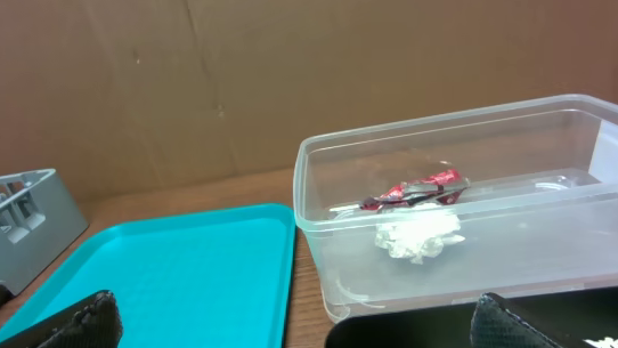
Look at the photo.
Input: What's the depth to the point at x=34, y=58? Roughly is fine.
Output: About 561 millimeters
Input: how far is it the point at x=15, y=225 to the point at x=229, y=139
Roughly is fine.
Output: About 321 millimeters
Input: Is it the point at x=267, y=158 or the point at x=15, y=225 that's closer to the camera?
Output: The point at x=15, y=225
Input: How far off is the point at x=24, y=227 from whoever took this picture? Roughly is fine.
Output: About 471 millimeters
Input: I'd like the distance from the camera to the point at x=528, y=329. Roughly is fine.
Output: About 75 millimeters
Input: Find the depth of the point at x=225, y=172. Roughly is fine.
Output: About 648 millimeters
